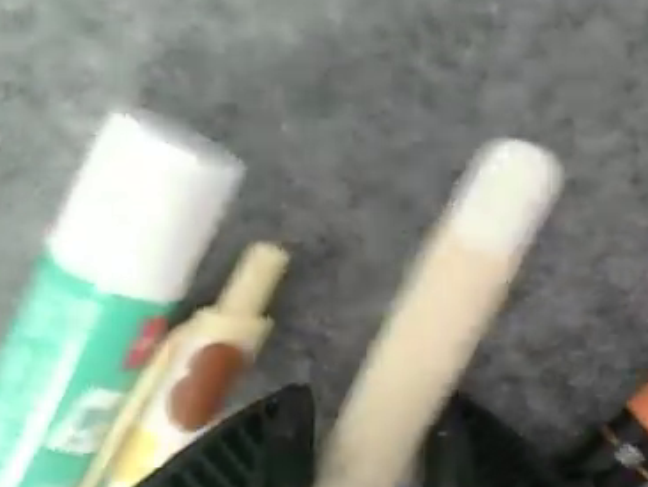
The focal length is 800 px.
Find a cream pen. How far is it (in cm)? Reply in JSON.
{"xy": [455, 268], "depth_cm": 11.1}
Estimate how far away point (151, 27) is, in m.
0.12
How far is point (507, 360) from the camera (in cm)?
11.8
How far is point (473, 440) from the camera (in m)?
0.11
